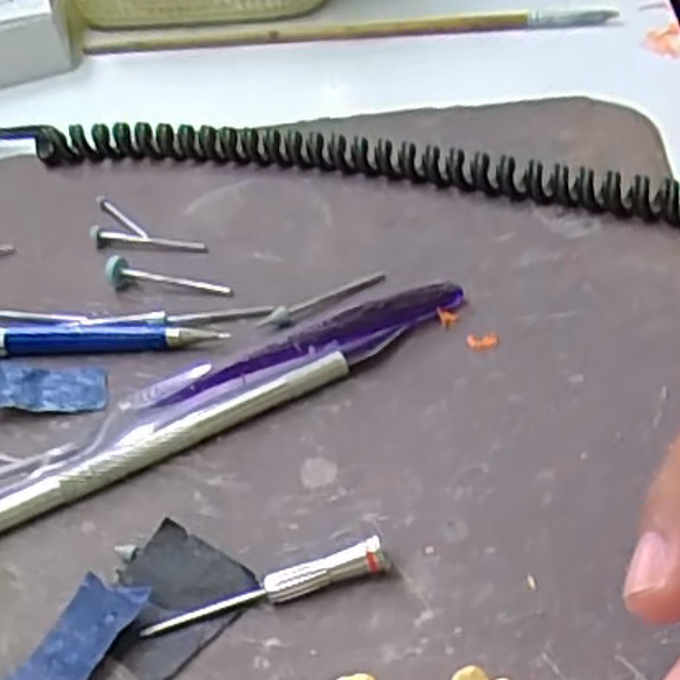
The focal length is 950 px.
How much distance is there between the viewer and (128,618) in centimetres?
22.3

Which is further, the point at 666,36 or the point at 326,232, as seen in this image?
the point at 666,36

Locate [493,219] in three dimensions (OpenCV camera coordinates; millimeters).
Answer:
(55, -43, 343)

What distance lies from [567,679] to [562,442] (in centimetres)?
7.3

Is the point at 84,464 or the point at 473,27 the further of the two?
the point at 473,27

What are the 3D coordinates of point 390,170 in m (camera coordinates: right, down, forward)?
(0.020, -0.065, 0.377)

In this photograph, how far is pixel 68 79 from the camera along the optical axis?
1.722ft

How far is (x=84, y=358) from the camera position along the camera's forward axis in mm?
314

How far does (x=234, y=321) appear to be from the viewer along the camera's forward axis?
320 millimetres

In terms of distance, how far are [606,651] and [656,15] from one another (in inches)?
14.59

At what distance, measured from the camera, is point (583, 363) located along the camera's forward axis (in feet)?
0.91

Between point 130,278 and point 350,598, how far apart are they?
166mm

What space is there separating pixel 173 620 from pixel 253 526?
0.106ft

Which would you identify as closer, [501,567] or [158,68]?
[501,567]

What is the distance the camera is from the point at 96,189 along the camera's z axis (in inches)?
16.21

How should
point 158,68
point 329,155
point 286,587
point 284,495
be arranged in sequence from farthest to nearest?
point 158,68
point 329,155
point 284,495
point 286,587

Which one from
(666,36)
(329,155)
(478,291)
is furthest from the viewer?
(666,36)

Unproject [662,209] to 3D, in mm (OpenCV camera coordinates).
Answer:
(111, -45, 324)

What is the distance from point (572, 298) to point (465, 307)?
1.36 inches

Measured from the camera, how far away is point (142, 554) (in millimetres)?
240

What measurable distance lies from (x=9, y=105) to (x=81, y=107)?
0.04 meters

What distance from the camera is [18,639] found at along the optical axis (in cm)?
23.0

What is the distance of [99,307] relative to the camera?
33.8cm
